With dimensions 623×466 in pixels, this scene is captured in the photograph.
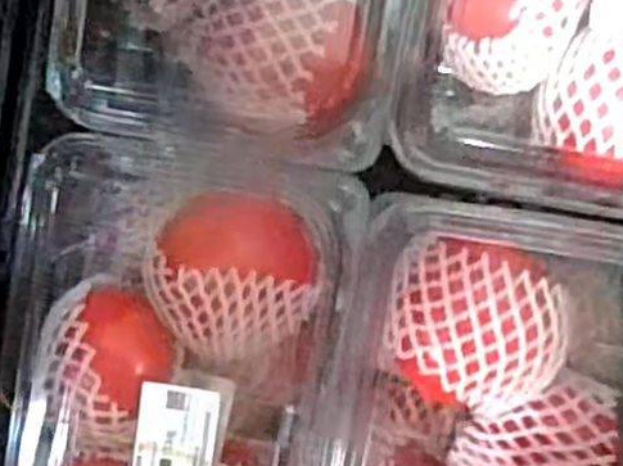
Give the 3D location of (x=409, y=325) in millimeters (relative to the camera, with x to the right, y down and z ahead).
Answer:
(48, 47, 454)

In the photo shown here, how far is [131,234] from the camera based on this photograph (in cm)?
52.2

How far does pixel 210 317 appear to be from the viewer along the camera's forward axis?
0.457 metres

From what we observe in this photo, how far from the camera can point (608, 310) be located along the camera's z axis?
1.738 feet

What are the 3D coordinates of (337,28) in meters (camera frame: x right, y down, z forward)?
(0.011, -0.097, 0.448)

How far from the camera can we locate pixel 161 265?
0.467m

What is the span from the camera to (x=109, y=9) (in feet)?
1.599

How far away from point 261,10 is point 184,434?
21.3 cm

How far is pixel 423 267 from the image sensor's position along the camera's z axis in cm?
45.9

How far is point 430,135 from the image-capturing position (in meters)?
0.464

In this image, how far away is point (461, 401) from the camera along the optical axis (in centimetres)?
45.2

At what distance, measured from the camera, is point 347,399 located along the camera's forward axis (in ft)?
1.546

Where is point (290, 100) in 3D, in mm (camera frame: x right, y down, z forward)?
(-11, -64, 454)
